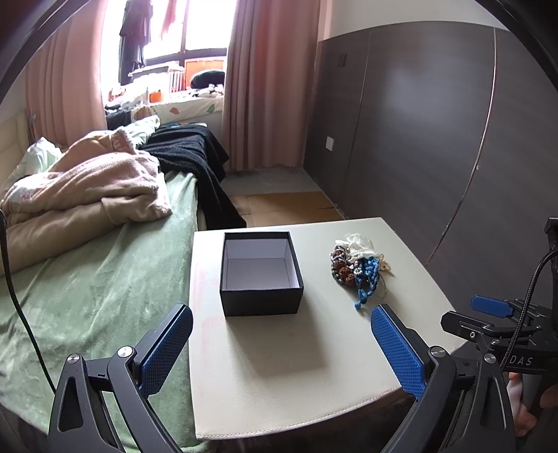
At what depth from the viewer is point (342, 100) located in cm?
113.5

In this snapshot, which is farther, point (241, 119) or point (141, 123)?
point (241, 119)

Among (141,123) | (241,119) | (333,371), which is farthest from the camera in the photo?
(241,119)

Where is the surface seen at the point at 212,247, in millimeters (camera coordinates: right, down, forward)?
(-120, 37, 376)

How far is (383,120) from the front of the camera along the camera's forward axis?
0.842m

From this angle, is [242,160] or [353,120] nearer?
[353,120]

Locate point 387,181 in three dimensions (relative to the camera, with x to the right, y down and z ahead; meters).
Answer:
(0.491, -0.214, 0.887)

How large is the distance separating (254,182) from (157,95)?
48.21 inches

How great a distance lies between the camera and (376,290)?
322 millimetres

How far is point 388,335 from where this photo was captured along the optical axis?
0.081 meters

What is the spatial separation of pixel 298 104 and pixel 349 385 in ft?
5.422

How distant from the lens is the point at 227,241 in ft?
1.084

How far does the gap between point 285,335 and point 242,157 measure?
152.0 cm

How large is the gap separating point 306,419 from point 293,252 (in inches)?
8.57

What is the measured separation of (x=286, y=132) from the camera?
61.85 inches

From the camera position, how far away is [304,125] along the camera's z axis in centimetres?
158.7

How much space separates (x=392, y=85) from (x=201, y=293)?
3.459 feet

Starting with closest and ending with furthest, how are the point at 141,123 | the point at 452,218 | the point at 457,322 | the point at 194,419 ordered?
the point at 457,322
the point at 194,419
the point at 452,218
the point at 141,123

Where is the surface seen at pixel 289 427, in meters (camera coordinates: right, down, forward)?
(0.010, 0.208, 0.153)

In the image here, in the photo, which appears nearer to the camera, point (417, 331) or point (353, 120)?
point (417, 331)

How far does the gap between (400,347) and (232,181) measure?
5.321 ft

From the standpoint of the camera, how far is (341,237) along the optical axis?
1.403 feet

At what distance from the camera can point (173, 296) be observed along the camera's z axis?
28.8 centimetres
